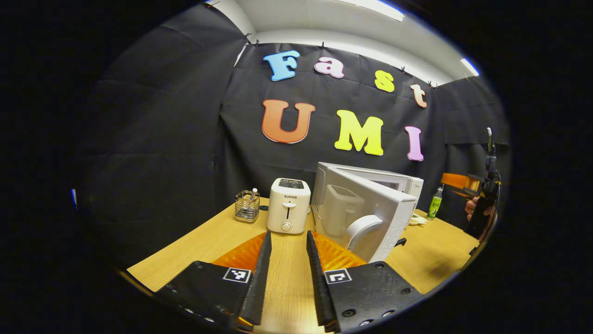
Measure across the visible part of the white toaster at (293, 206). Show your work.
Real span ≈ 11.1 cm
Opposite edges: (269, 203), (308, 208)
Span in the image = √((308 − 269)² + (208 − 203)²) = 39 px
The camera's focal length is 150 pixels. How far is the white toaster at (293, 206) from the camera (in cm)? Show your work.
Distance from the camera = focal length × real span ÷ span in the image = 150 × 11.1 ÷ 39 = 42.7 cm
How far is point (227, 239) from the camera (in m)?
0.31
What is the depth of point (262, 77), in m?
0.76
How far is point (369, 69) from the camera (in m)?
0.78
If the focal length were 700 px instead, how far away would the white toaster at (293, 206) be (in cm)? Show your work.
Distance from the camera = focal length × real span ÷ span in the image = 700 × 11.1 ÷ 39 = 199.2 cm
